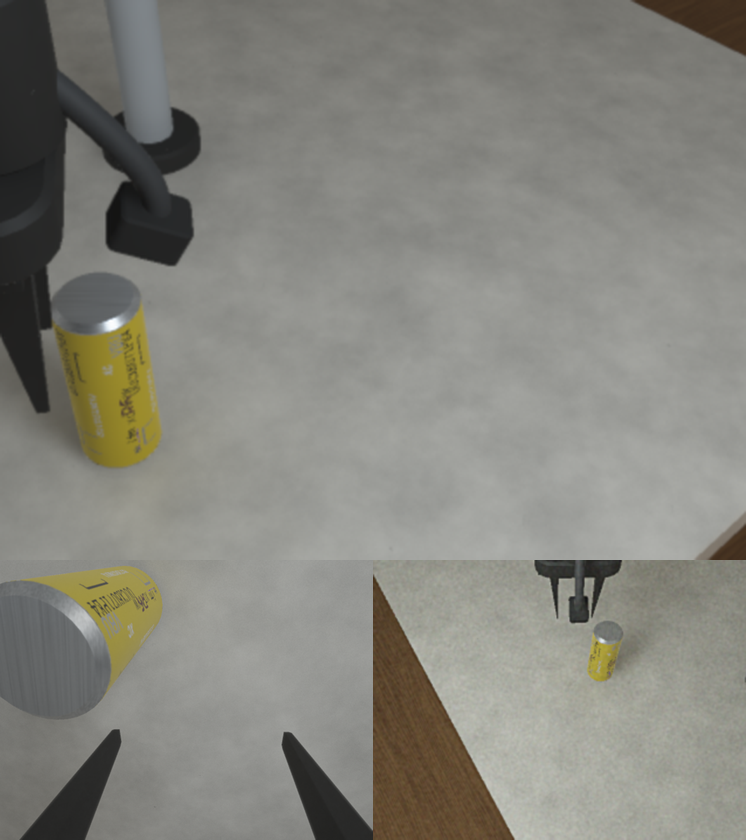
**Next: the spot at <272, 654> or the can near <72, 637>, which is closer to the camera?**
the can near <72, 637>

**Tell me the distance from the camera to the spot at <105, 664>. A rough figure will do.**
~100 mm

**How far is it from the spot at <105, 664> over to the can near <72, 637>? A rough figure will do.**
~14 mm

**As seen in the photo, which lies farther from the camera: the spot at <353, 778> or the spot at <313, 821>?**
the spot at <353, 778>

